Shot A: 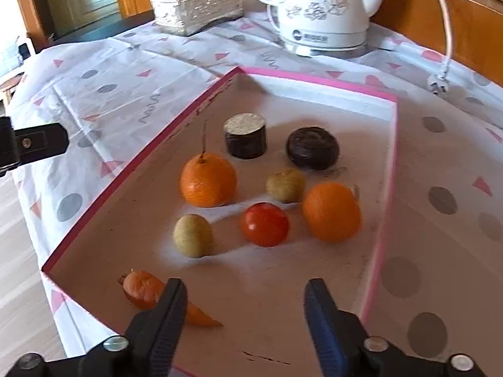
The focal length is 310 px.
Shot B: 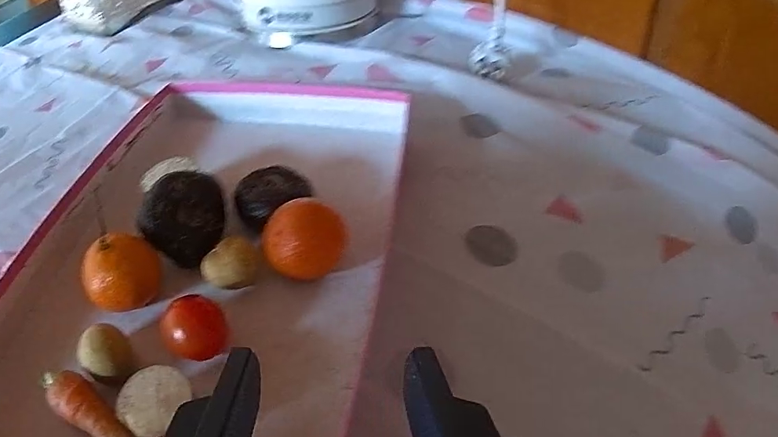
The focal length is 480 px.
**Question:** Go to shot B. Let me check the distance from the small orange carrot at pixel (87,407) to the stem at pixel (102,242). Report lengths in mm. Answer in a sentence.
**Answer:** Measured point to point, the small orange carrot at pixel (87,407) and the stem at pixel (102,242) are 80 millimeters apart.

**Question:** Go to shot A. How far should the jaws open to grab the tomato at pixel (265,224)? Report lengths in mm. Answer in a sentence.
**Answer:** The span of the tomato at pixel (265,224) from edge to edge is 31 millimeters.

